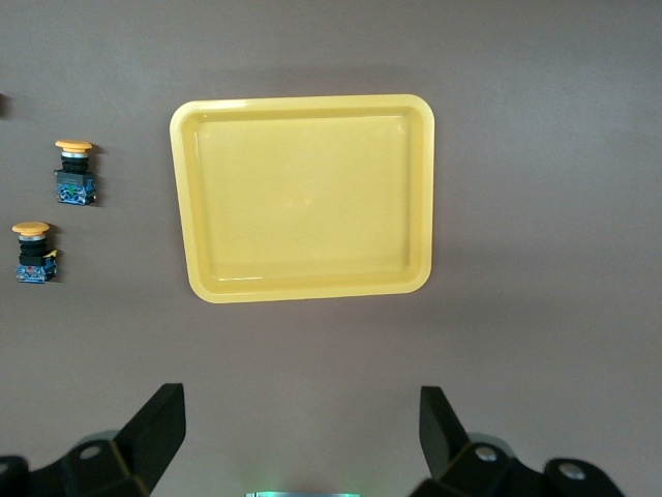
Query: Tell me how far into the scene the yellow-capped buttons at x=34, y=252 sits, measured from the camera. I need it in cm.
Result: 52.2
Query: How far off is the yellow tray at x=186, y=196 from whoever took this picture in cm?
Result: 51.3
Query: Is it more than 34 cm from the camera to point x=511, y=407?
Result: yes
Query: For point x=131, y=468 and point x=516, y=232, whose distance to the camera is larger?
Result: point x=516, y=232
Query: Along the viewing direction, how far away is point x=518, y=448 in cm?
Result: 67.4
Query: How far apart, point to point, are the yellow tray at x=186, y=196 and the yellow-capped buttons at x=34, y=252 in cm?
Result: 21.8
